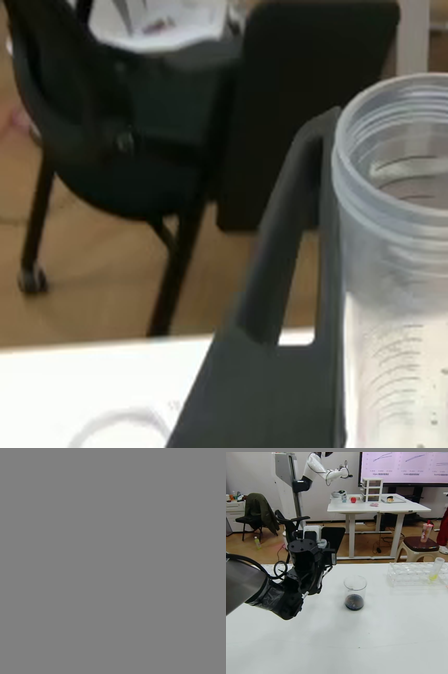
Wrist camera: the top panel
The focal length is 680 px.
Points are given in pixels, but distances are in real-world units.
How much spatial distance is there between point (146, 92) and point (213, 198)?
228mm

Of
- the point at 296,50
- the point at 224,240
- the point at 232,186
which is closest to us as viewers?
the point at 296,50

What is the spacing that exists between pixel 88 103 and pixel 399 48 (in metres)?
0.808

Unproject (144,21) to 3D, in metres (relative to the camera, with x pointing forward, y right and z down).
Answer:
(1.935, -0.215, -0.569)

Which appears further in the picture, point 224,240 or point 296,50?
point 224,240

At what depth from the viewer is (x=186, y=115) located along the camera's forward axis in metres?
0.996

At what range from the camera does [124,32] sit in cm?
188.8

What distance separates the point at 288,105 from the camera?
0.855 metres

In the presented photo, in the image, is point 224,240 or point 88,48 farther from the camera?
point 224,240

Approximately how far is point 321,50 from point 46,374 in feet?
1.879

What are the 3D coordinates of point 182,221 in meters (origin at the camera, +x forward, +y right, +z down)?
(0.960, -0.052, -0.005)

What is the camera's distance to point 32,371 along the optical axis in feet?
1.286

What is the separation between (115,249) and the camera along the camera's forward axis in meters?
1.622

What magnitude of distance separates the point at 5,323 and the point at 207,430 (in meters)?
1.474

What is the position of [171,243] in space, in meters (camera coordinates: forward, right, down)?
(1.009, -0.069, 0.025)

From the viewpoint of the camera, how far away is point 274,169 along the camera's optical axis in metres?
0.899

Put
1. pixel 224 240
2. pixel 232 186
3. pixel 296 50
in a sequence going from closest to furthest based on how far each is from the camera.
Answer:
pixel 296 50, pixel 232 186, pixel 224 240

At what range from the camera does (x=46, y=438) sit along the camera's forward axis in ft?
0.914

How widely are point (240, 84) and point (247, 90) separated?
0.035 feet

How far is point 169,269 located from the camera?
989mm

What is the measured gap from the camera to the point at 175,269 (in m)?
0.988

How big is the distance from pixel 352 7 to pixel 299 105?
14.3 centimetres
